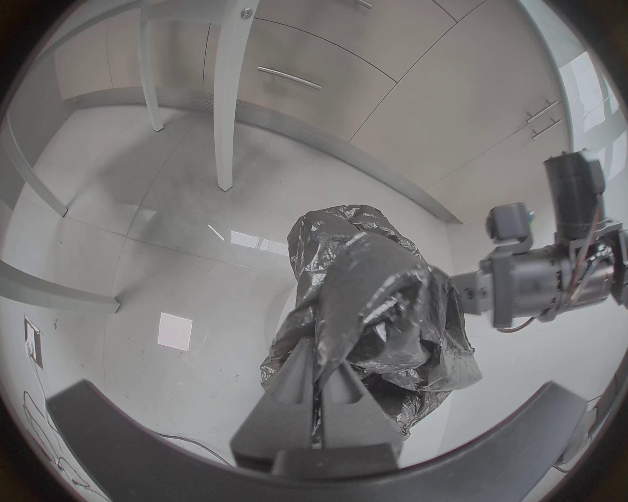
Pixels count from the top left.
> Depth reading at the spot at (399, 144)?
43.2 cm
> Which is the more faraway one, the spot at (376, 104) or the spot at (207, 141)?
the spot at (207, 141)
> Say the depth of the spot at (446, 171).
47.6 cm
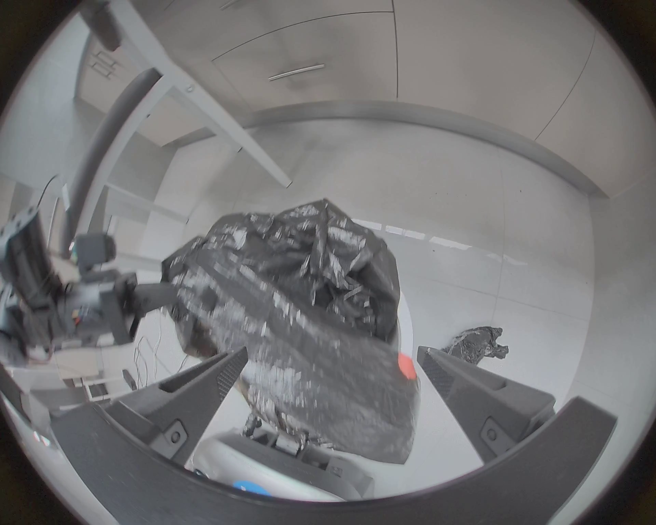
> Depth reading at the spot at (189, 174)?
67.3 cm
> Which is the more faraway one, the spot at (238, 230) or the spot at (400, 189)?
the spot at (400, 189)
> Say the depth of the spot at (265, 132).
56.4 cm
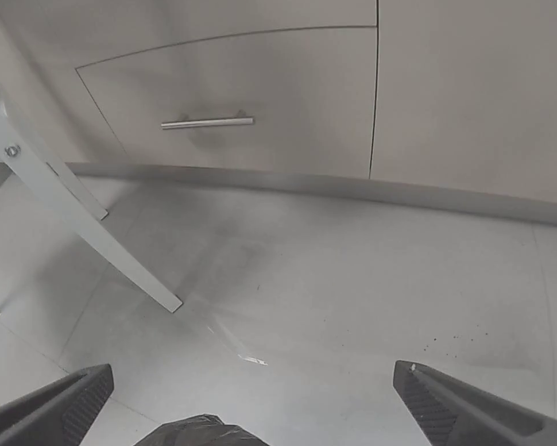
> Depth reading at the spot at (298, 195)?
58.5 cm
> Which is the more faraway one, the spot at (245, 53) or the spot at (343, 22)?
the spot at (245, 53)
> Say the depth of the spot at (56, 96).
43.9 cm
